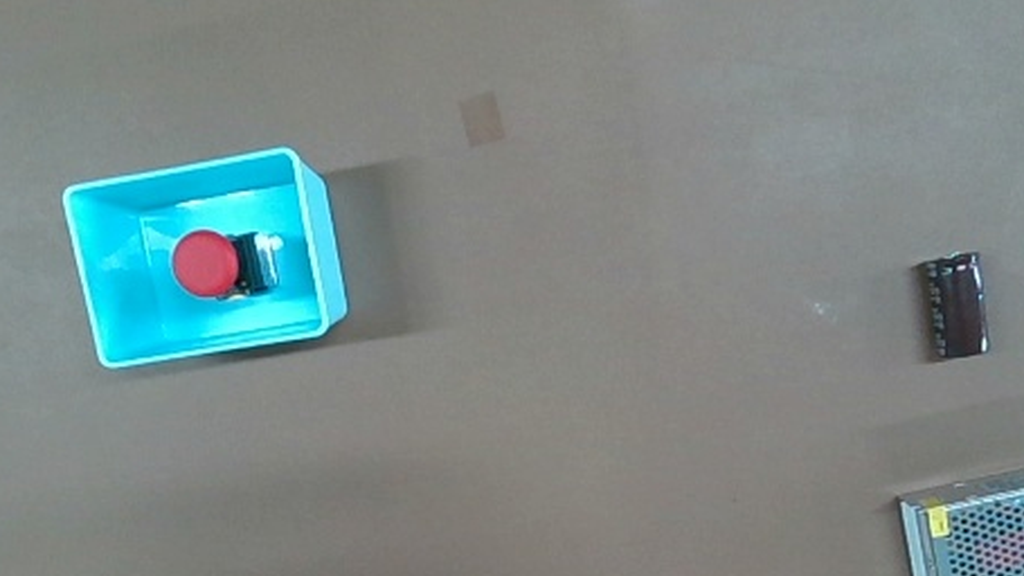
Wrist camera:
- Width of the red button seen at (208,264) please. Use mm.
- 37 mm.
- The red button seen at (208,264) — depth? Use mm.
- 502 mm.
